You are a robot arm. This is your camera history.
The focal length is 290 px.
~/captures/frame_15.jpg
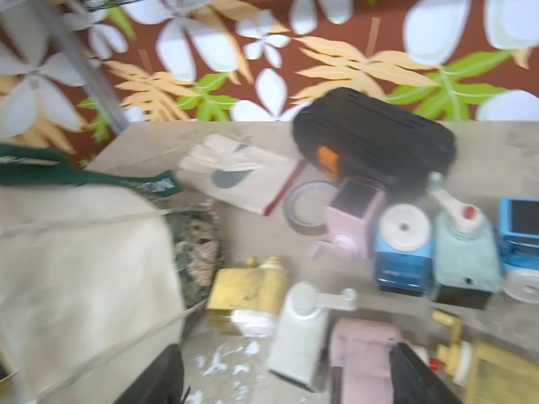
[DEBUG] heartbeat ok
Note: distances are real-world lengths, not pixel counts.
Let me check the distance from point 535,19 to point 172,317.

About 57.9 cm.

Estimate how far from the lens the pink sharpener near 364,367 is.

It's 24.3 cm away.

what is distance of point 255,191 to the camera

I'd say 49.3 cm.

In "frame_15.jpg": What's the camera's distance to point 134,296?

About 28.0 cm.

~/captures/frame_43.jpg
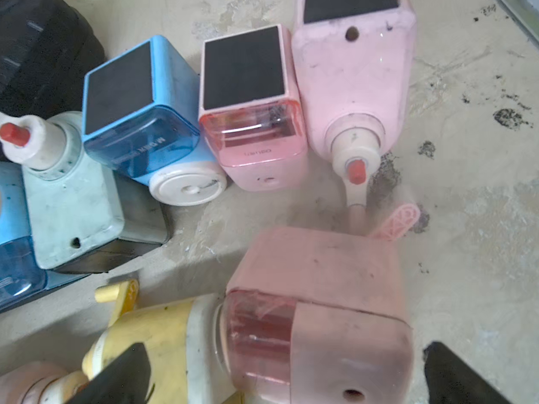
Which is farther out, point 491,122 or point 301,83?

That would be point 491,122.

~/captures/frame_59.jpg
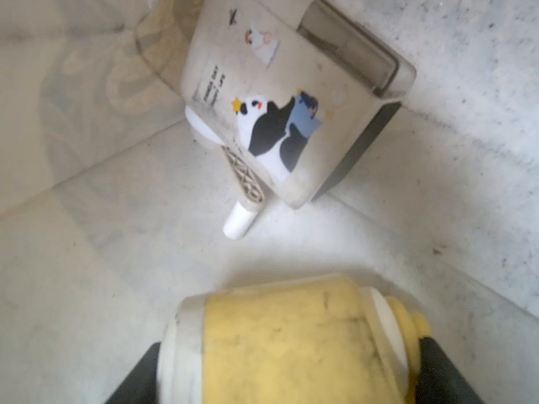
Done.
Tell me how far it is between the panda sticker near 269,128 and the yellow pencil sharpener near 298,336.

Straight line: 6.9 cm.

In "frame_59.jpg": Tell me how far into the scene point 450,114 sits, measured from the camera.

Roughly 11.7 cm.

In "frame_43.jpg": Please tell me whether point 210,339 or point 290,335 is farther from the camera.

It would be point 210,339.

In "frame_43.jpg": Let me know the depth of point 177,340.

Somewhere near 14.9 cm.

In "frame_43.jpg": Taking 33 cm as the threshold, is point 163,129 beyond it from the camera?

no

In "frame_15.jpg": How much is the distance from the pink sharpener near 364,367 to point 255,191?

Looks like 30.8 cm.

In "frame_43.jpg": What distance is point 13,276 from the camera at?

Somewhere near 17.1 cm.

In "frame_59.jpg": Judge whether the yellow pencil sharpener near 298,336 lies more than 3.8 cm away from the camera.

yes

